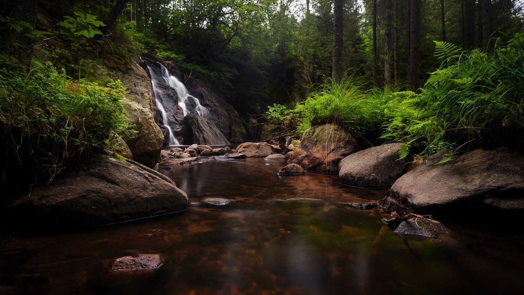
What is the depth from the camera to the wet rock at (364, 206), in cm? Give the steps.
Edge pixels: (349, 205), (377, 205)
Physical size across the view ≈ 37.3 cm
Size in the image = 377 − 349 = 28 px
Focal length ≈ 240 px
Distance from the camera = focal length × physical size / size in the image = 240 × 37.3 / 28 = 319.7 cm
